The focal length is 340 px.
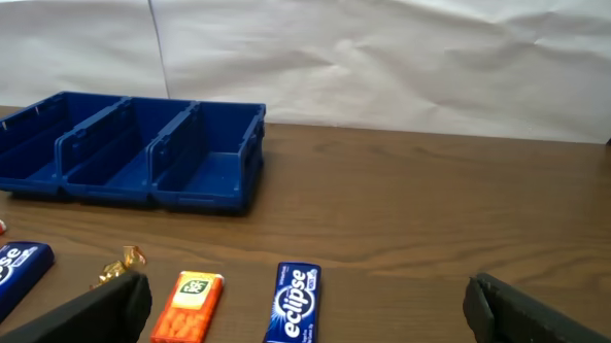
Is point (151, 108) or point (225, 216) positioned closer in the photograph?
point (225, 216)

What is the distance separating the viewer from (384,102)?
0.586 meters

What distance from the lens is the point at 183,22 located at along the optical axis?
21.04 inches

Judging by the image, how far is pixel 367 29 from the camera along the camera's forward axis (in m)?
0.523

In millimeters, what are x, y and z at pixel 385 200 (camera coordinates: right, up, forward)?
(103, -37, 429)

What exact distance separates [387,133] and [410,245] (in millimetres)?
290

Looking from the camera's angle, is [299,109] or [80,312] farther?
[299,109]

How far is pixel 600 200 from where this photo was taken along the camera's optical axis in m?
0.451

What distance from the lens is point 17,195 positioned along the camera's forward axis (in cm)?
40.8

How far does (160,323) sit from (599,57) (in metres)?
0.705

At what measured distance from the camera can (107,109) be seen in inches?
17.02

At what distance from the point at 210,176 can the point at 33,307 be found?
22.6cm

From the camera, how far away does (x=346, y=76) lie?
1.854 ft

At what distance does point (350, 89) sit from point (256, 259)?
0.355m

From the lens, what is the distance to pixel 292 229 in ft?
1.231

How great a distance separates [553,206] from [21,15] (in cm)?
85.5

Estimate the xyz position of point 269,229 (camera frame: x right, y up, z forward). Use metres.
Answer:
(-0.040, -0.064, 0.374)

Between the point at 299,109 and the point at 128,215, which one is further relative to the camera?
the point at 299,109

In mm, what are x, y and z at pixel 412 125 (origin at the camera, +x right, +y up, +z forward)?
(194, 84, 607)

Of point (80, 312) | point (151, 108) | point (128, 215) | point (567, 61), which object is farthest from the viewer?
point (567, 61)

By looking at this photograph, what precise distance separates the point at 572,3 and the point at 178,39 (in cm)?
60.6

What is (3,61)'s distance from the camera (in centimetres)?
60.0

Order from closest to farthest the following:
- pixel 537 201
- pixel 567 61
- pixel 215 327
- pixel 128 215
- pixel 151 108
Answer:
1. pixel 215 327
2. pixel 128 215
3. pixel 537 201
4. pixel 151 108
5. pixel 567 61
